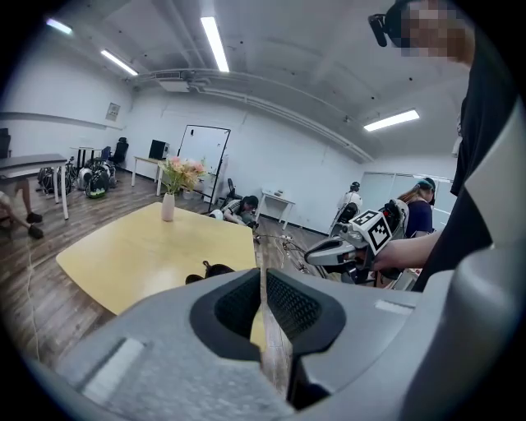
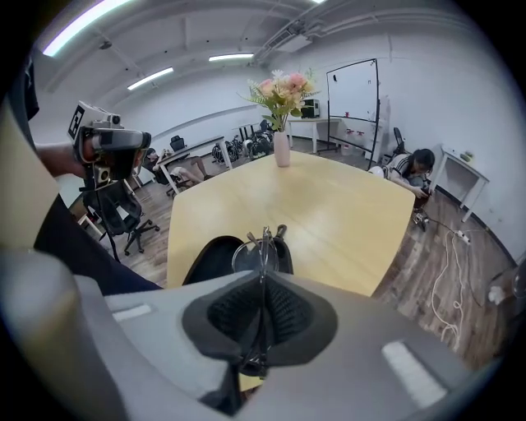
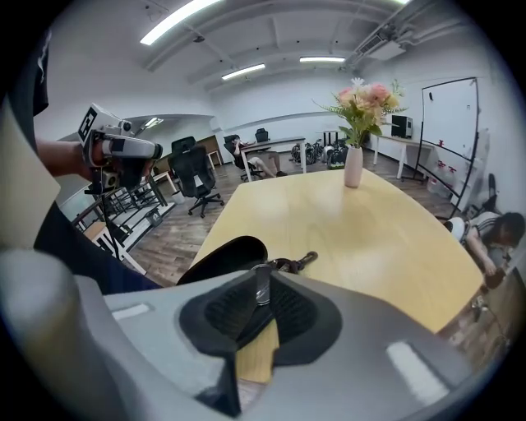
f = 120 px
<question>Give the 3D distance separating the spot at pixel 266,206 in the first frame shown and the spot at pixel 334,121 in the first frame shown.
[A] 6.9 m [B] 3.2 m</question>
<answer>[B] 3.2 m</answer>
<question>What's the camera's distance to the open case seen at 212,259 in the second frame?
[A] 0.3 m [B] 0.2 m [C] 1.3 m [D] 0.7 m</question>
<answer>[B] 0.2 m</answer>
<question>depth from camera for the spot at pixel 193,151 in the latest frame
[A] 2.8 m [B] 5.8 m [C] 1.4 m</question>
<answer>[C] 1.4 m</answer>
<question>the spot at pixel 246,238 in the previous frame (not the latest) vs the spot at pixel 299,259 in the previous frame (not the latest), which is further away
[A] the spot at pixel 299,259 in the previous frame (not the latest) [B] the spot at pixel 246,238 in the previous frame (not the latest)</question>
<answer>[B] the spot at pixel 246,238 in the previous frame (not the latest)</answer>
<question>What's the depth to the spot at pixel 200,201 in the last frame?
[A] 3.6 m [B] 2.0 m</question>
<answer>[B] 2.0 m</answer>
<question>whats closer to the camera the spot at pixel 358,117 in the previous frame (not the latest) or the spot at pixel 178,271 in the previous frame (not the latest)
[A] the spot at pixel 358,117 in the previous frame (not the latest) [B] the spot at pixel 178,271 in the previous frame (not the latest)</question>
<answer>[B] the spot at pixel 178,271 in the previous frame (not the latest)</answer>
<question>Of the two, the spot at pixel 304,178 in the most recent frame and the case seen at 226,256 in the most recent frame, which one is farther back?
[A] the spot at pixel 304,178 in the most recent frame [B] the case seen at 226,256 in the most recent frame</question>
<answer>[A] the spot at pixel 304,178 in the most recent frame</answer>
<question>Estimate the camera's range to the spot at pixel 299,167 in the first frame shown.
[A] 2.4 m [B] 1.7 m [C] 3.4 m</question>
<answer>[C] 3.4 m</answer>
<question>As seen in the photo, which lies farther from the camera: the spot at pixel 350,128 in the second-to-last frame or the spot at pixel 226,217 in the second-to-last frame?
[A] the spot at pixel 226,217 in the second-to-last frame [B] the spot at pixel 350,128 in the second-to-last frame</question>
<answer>[B] the spot at pixel 350,128 in the second-to-last frame</answer>
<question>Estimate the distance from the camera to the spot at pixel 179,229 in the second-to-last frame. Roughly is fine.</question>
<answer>0.3 m</answer>
